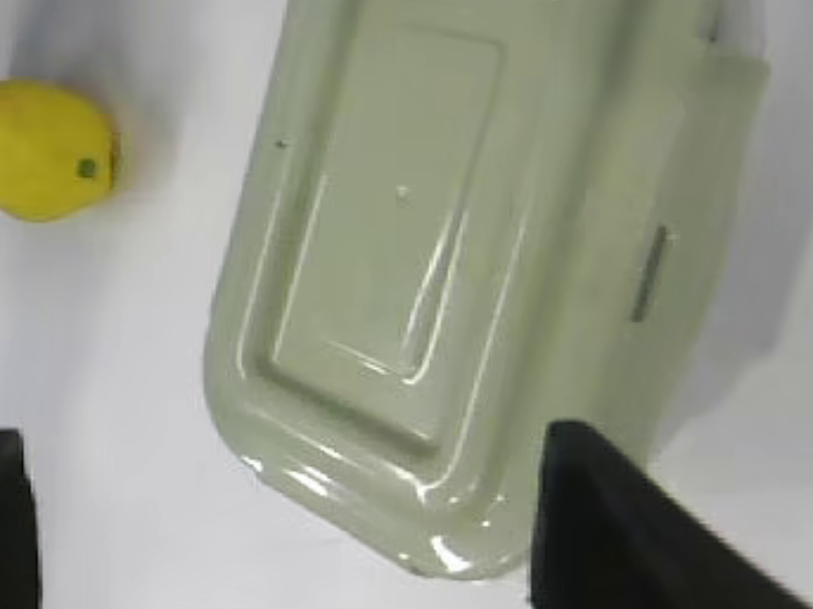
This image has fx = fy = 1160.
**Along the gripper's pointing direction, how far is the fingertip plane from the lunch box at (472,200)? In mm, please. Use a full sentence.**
Projected onto the approach axis, the distance from the fingertips to the lunch box at (472,200) comes to 122 mm.

